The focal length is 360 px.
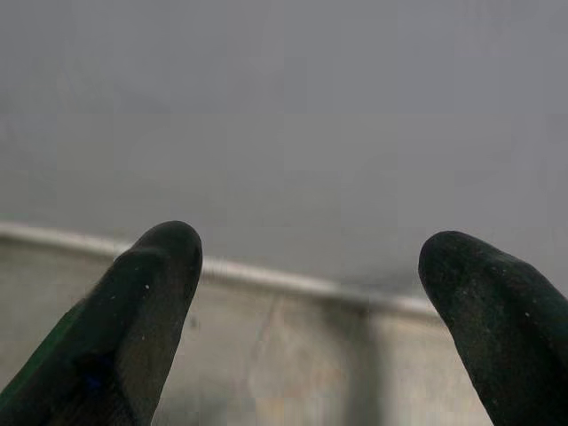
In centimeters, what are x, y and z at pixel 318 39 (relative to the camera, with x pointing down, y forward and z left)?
(-12.4, 25.8, -2.1)

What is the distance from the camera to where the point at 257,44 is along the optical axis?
0.885 feet

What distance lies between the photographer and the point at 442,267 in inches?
3.64

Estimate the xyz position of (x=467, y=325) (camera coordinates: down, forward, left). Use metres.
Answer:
(0.025, 0.081, -0.040)

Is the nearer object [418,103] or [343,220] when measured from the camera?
[418,103]

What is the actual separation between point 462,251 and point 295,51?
8.93 inches

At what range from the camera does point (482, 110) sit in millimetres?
283

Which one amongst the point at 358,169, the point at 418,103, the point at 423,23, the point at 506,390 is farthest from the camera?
the point at 358,169

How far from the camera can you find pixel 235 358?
27.39 inches

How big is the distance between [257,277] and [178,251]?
2.017ft

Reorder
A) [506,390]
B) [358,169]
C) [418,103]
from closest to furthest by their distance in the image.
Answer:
[506,390] < [418,103] < [358,169]

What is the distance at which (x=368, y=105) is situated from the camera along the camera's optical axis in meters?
0.299

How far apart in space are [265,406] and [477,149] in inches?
22.38

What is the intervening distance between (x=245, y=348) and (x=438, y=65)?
611 millimetres

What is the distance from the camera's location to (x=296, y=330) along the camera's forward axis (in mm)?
727

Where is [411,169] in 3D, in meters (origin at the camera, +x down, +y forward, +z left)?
(-0.043, 0.356, -0.120)

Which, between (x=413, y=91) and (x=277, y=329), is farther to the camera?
(x=277, y=329)

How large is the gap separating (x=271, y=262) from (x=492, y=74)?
452 mm

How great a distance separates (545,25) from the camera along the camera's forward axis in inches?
8.79

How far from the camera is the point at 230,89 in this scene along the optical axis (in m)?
0.311

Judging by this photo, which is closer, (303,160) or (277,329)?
(303,160)

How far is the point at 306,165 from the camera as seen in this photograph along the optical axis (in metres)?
0.382
